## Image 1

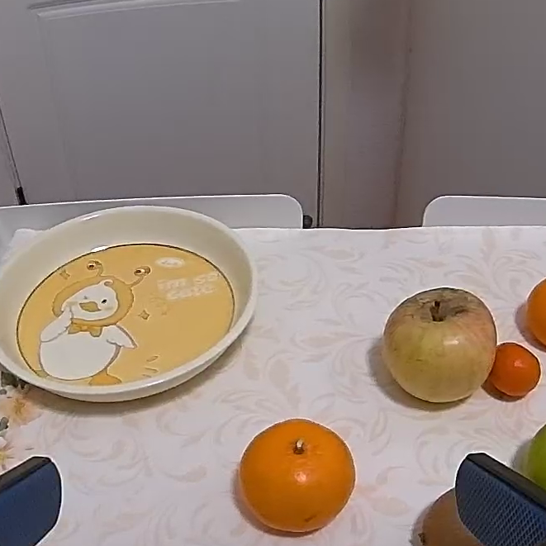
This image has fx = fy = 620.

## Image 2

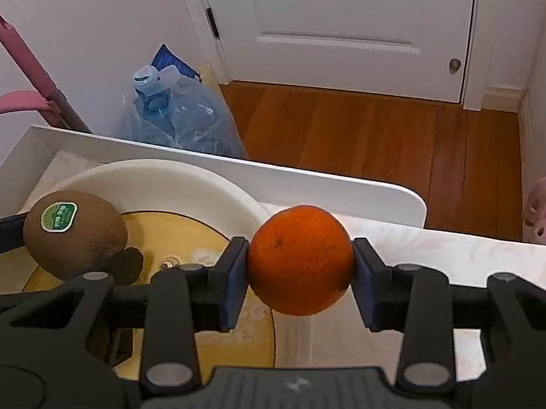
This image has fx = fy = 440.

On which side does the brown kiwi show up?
left
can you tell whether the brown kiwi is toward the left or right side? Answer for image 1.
right
